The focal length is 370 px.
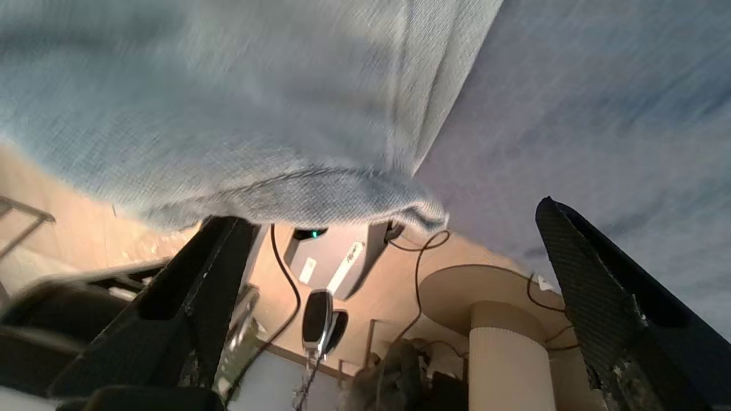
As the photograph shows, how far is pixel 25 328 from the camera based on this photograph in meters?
0.28

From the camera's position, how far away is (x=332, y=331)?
1.102 ft

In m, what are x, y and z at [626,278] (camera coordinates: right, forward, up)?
(0.053, 0.075, -0.015)

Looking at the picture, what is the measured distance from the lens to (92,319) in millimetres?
322

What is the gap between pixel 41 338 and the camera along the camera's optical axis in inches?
10.90

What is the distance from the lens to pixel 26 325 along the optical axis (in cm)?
28.6

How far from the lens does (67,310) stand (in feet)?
1.04

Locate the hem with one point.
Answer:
(320, 197)

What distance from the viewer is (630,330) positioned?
0.234 ft

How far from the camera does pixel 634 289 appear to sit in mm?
72
